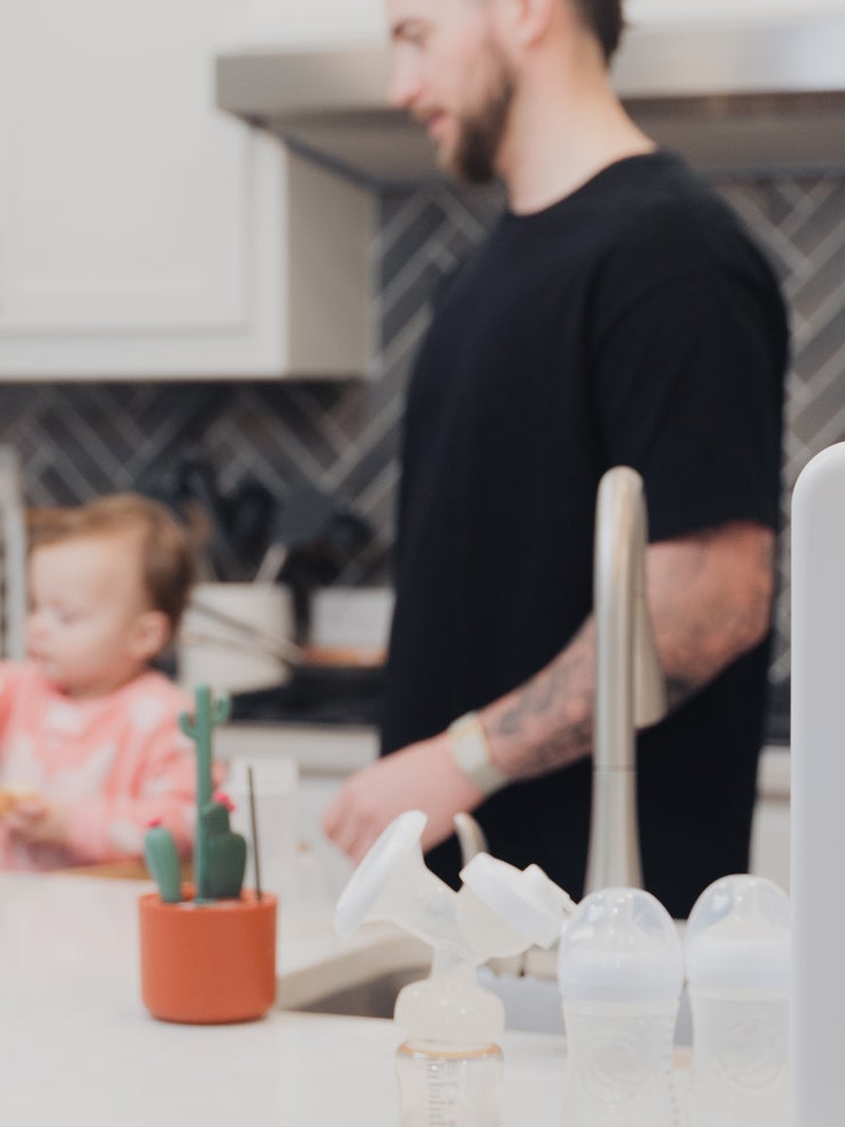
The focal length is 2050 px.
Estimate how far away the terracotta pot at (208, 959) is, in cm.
118.6
